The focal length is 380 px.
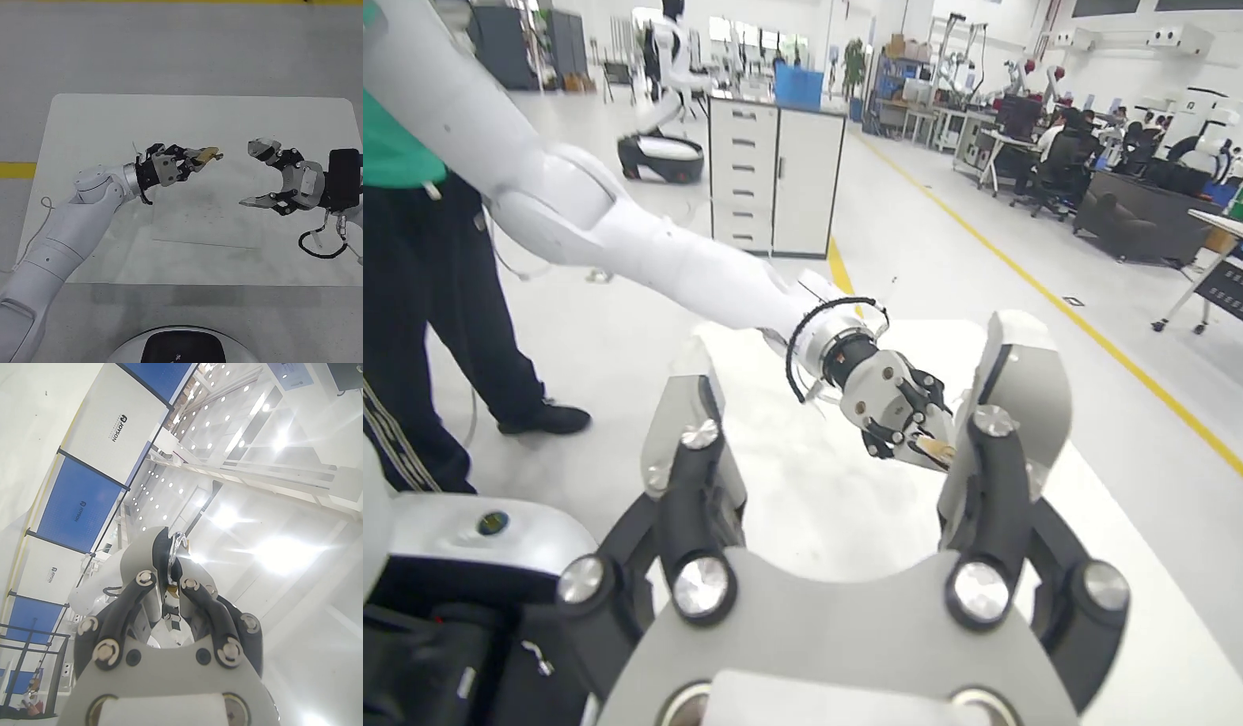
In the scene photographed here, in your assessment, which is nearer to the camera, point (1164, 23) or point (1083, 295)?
point (1083, 295)

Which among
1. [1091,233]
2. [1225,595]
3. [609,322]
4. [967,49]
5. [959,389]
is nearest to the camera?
[959,389]

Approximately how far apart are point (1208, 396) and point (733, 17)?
7769mm

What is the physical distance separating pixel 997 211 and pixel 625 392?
14.690ft

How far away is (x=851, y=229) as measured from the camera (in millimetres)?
3122

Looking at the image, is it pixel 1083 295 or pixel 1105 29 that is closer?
pixel 1083 295

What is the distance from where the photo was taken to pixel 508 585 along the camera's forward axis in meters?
0.659

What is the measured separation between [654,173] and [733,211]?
69.26 inches

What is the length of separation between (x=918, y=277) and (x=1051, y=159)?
3147 millimetres

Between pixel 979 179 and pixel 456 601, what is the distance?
662.6 centimetres

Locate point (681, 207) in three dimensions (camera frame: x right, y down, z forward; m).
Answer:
(-1.046, -1.355, 3.230)

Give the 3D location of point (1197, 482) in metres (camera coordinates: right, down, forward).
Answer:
(1.575, 0.492, 1.353)

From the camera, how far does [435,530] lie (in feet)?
2.208

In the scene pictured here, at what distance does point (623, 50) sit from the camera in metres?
5.793

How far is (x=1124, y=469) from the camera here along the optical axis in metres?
1.397

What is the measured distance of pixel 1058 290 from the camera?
2.660m

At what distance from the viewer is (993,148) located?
191.93 inches

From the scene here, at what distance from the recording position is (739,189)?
2.404m

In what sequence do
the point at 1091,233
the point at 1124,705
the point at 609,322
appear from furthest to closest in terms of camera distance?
the point at 1091,233 → the point at 609,322 → the point at 1124,705

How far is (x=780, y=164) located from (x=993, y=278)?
1770mm

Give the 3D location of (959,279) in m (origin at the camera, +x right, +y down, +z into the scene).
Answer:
(1.146, -0.599, 2.626)

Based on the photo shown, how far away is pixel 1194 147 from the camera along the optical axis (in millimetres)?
2836

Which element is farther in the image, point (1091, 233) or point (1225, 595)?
point (1091, 233)
